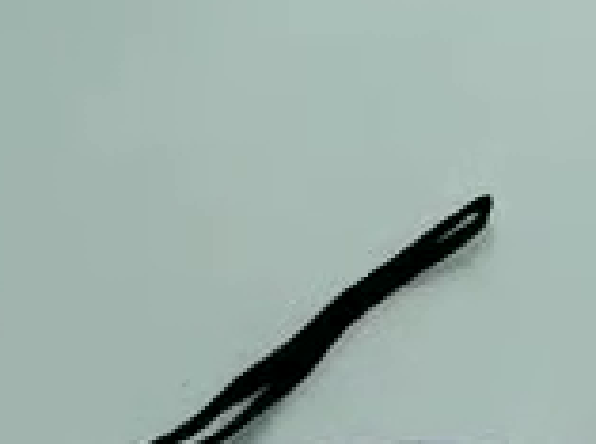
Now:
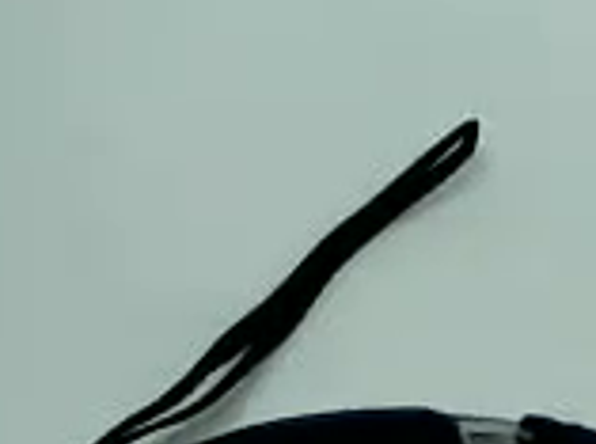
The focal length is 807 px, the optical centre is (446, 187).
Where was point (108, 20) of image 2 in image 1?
[131, 60]
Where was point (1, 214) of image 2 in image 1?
[16, 236]
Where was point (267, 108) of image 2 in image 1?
[288, 163]
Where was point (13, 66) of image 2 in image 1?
[34, 92]
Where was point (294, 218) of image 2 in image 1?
[311, 271]
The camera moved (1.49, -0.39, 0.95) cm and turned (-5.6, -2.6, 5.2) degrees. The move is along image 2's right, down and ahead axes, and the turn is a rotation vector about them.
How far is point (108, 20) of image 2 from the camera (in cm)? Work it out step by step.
Same point in image 1: (131, 60)
Lens distortion: too large to triangulate
Depth by eye ≈ 28.6 cm
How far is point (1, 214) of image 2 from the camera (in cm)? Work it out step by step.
Same point in image 1: (16, 236)
Lens distortion: too large to triangulate
Depth by eye ≈ 22.3 cm
